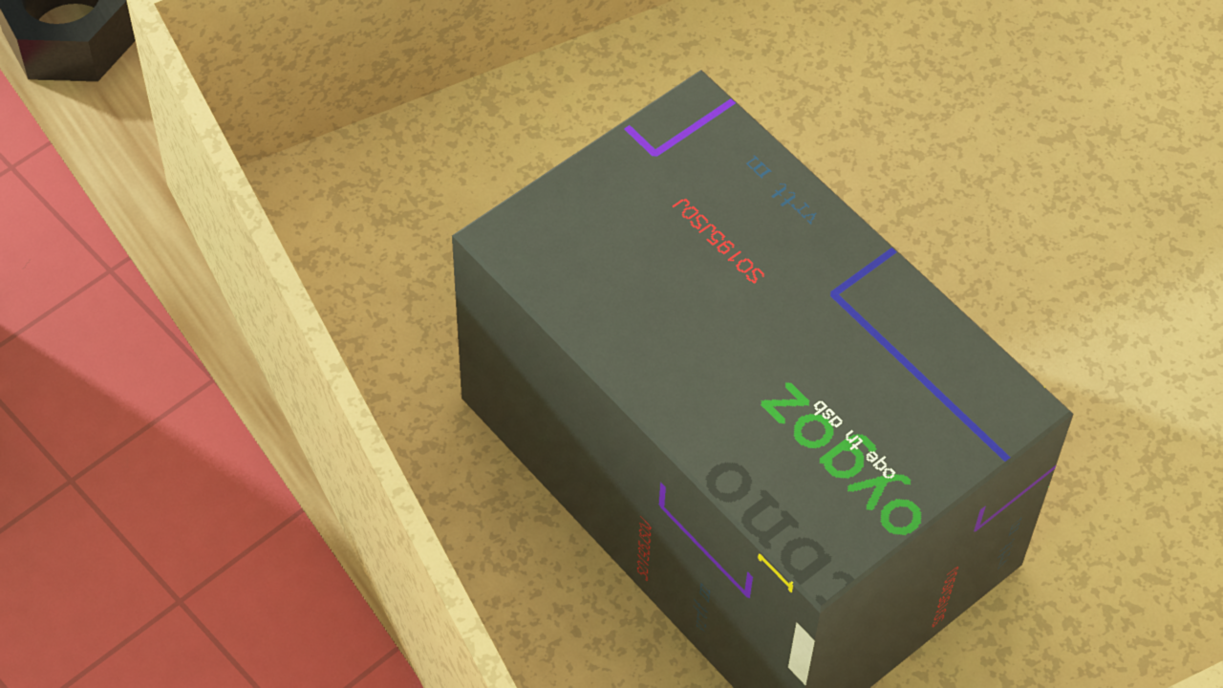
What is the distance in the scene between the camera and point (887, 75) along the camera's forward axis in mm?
670

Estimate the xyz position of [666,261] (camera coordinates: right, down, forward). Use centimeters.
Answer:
(1.2, -1.8, 55.1)

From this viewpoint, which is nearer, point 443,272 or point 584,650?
point 584,650

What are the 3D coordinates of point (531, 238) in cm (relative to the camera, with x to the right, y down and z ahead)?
(-1.7, -2.3, 55.4)

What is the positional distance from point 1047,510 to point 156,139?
9.75 inches

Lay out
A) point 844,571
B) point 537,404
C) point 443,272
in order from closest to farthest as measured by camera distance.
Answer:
point 844,571
point 537,404
point 443,272

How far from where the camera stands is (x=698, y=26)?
2.224 feet

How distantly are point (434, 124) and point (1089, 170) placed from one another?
0.559 feet

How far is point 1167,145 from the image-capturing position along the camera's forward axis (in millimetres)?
660

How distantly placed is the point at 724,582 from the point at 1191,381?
0.149m

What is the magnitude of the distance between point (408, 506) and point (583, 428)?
5.6cm

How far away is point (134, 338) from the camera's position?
2.056 feet

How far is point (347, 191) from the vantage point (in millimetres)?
647

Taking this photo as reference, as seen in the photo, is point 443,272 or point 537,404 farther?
point 443,272

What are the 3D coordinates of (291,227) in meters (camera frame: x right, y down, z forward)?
(-0.081, -0.029, 0.640)

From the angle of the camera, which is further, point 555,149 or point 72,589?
point 555,149

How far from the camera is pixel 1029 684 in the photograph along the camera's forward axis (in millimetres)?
577

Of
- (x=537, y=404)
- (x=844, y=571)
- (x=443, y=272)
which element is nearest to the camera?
(x=844, y=571)

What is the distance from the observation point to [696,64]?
0.671m

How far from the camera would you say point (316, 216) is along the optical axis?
2.108ft

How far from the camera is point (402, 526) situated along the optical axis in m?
0.516

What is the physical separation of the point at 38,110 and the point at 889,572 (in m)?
0.273

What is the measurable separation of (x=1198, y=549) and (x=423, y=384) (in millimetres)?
189
